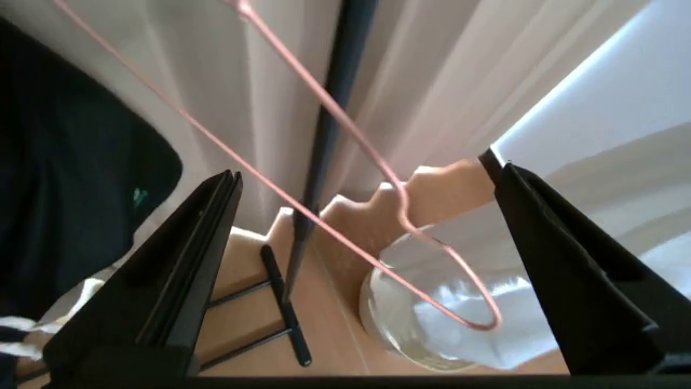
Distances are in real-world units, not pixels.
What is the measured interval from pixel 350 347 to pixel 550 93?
1.060 m

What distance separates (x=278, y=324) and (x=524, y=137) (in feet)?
3.576

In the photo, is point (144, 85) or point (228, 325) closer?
point (144, 85)

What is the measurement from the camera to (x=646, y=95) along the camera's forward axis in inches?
36.26

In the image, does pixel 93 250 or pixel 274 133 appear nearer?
pixel 93 250

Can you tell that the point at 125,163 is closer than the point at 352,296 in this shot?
Yes

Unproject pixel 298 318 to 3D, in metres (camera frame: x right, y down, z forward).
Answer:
(-0.153, 0.400, 1.166)

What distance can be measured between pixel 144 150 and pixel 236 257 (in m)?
0.789

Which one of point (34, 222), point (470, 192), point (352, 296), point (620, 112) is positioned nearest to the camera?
point (34, 222)

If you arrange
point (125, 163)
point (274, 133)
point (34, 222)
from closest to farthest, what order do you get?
point (34, 222) < point (125, 163) < point (274, 133)

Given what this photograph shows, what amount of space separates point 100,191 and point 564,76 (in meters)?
1.211

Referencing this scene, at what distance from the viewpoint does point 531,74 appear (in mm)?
960

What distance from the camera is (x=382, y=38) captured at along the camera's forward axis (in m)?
0.622

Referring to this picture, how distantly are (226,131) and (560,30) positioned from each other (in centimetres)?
77.5

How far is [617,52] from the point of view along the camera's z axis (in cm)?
94.6

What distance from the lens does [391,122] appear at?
912 mm

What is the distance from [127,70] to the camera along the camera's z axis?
47.0cm

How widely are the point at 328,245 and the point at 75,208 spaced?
37.33 inches

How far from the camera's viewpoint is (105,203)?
0.424m

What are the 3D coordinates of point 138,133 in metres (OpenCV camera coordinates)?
(-0.258, -0.079, 0.439)

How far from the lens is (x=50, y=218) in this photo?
363 mm

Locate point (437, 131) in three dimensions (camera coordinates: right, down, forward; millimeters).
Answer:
(285, -201, 1085)

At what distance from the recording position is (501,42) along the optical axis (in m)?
0.758
